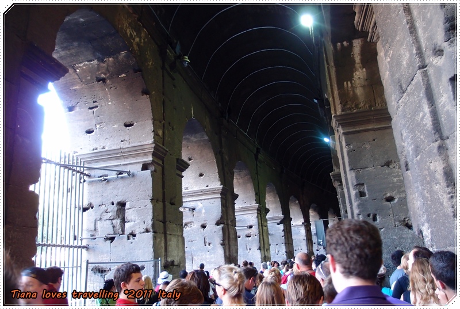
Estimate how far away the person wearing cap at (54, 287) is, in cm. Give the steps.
Endpoints: (57, 266), (55, 304)
True size ≈ 28.9 cm
Size in pixels = √((57 − 55)² + (304 − 266)²) = 38 px
Focal length ≈ 380 px
Distance = focal length × true size / size in pixels = 380 × 28.9 / 38 = 289.0 cm
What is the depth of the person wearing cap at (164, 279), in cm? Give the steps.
Endpoints: (154, 289), (172, 275)
True size ≈ 31.2 cm
Size in pixels = √((172 − 154)² + (289 − 275)²) = 23 px
Distance = focal length × true size / size in pixels = 380 × 31.2 / 23 = 515.5 cm
